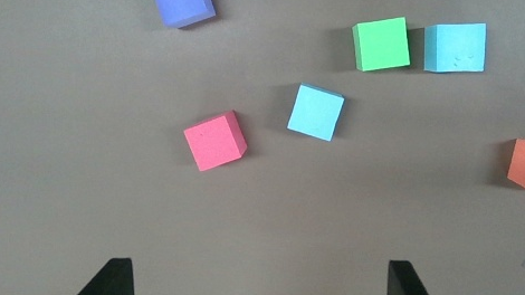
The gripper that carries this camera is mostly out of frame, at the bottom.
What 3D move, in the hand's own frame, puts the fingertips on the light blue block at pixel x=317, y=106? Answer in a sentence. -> The gripper-frame move from the fingertips to the light blue block at pixel x=317, y=106 is 49 millimetres to the right, 47 millimetres up and 404 millimetres forward.
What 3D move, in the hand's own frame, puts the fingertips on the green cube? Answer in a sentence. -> The gripper-frame move from the fingertips to the green cube is 125 millimetres to the right, 132 millimetres up and 394 millimetres forward.
